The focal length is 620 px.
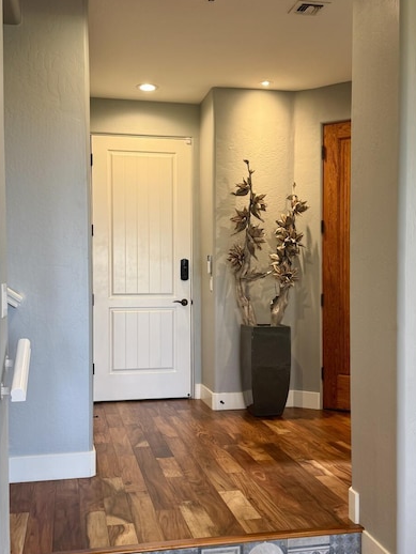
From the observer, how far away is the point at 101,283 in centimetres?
520

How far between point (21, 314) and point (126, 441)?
126 centimetres

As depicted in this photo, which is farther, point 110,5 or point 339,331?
point 339,331

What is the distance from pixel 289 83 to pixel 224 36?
115 centimetres

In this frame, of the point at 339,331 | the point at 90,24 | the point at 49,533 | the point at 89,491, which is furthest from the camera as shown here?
the point at 339,331

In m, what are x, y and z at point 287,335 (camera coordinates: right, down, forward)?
(0.60, 0.44, 4.68)

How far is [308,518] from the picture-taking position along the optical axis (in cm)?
272

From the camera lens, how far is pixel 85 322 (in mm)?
3359

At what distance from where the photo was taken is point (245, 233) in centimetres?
495

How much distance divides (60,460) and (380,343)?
187cm

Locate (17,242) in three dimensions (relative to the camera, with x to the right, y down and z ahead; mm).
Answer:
(-1011, -184, 3280)

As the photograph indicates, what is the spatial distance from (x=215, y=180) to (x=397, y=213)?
274 centimetres

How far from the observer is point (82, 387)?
3352 millimetres

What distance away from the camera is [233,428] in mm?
4397

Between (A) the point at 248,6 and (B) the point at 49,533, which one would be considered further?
(A) the point at 248,6

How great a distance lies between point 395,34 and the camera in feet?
7.72

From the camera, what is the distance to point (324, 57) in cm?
427

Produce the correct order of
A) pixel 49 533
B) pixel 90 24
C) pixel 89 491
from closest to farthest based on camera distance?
1. pixel 49 533
2. pixel 89 491
3. pixel 90 24

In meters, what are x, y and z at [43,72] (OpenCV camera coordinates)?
(-0.87, -1.08, 3.28)

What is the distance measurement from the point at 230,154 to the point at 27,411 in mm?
2656

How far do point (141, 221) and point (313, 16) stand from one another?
2.32m

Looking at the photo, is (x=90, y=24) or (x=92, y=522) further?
(x=90, y=24)

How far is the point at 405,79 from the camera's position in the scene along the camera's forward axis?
2.31 m
